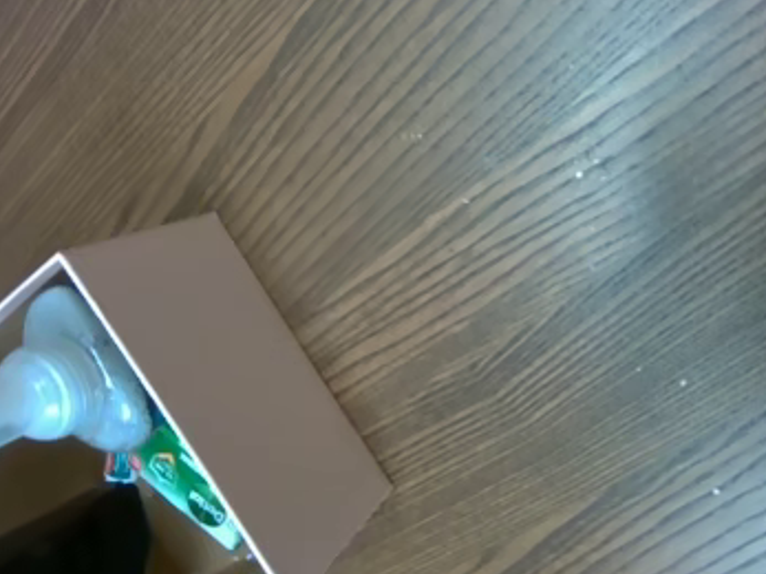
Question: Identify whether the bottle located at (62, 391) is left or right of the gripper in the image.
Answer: Left, I think.

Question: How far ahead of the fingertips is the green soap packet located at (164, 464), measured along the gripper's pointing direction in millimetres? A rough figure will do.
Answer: About 259 mm along the axis.

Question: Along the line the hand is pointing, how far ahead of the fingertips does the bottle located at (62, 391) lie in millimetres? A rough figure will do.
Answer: 179 mm ahead.

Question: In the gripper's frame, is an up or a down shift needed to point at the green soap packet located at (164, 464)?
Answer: Move the gripper down.

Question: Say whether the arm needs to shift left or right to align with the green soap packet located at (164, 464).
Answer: Left.

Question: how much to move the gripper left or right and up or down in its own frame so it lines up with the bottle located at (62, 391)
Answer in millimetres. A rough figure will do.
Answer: Go 176 mm left and 104 mm down.

